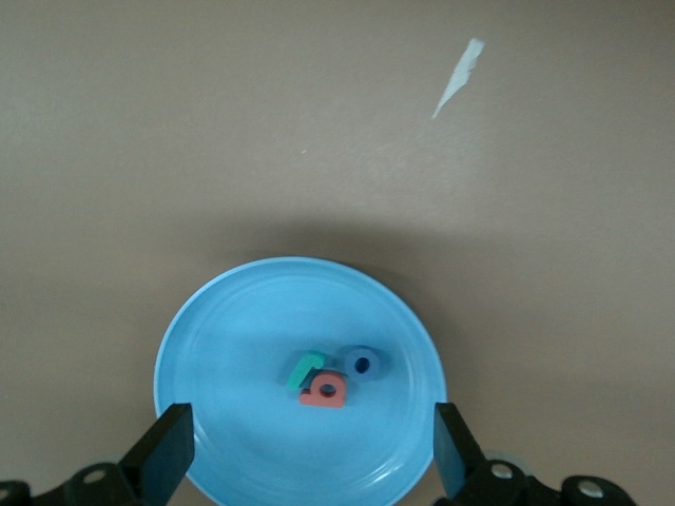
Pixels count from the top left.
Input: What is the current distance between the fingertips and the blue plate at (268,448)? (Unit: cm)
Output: The distance separating the blue plate at (268,448) from the fingertips is 16 centimeters.
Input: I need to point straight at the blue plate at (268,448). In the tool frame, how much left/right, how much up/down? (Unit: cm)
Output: The sideways and vertical offset from the gripper's axis to the blue plate at (268,448) is 4 centimeters to the left and 9 centimeters down.
